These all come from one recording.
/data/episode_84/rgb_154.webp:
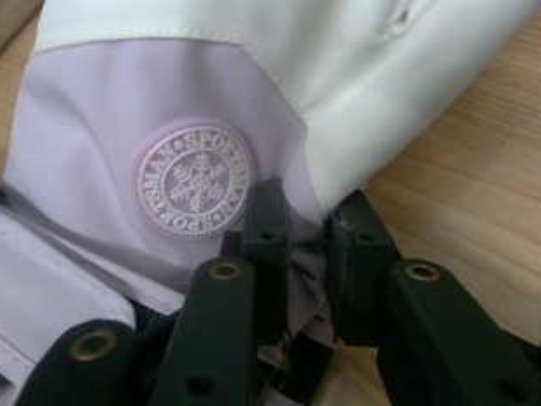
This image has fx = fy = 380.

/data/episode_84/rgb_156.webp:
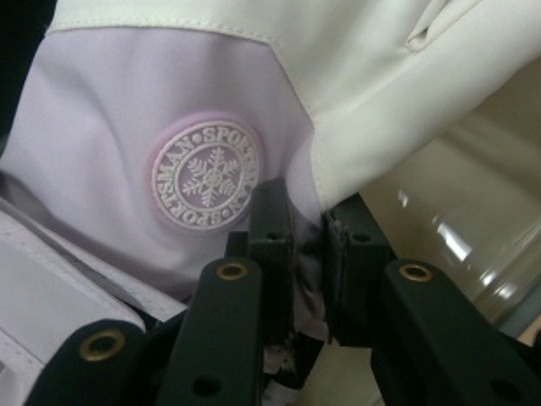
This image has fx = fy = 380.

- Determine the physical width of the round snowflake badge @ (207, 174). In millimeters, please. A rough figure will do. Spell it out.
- Twenty-three millimetres.
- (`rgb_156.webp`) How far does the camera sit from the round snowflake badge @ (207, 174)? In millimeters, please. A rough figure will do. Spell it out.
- Eighty-seven millimetres.
